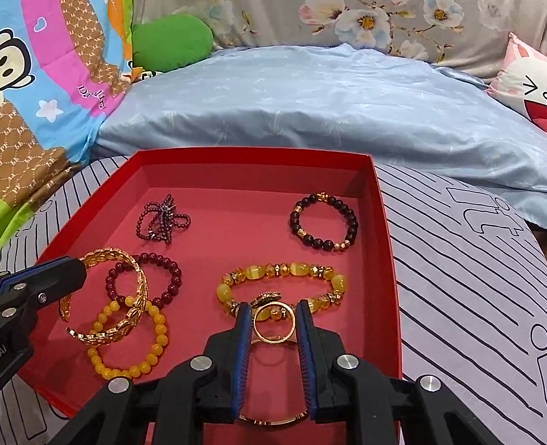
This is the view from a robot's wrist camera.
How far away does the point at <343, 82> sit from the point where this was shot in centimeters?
52.3
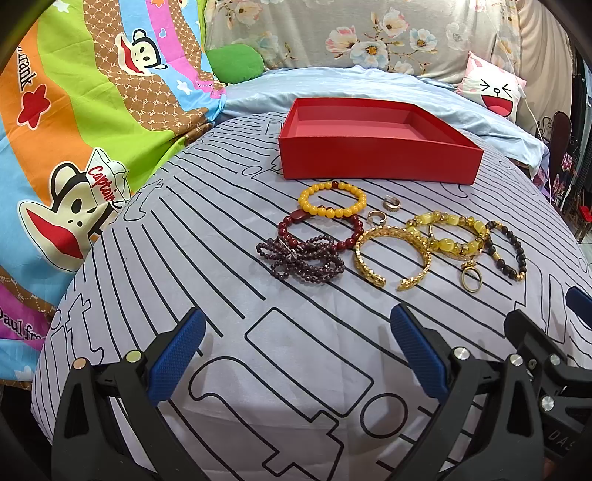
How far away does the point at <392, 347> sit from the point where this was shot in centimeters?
11.2
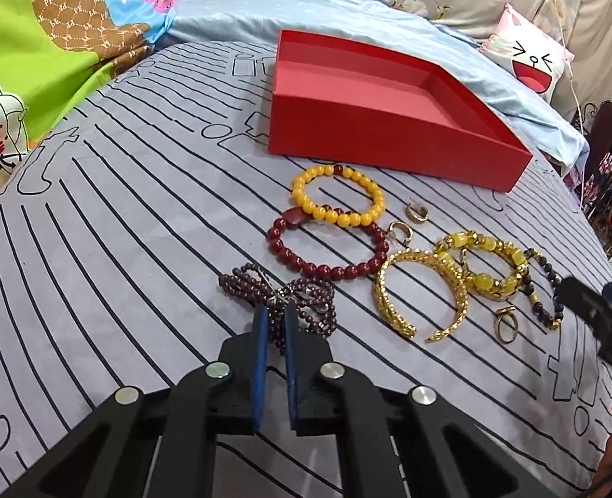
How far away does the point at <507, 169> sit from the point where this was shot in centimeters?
22.5
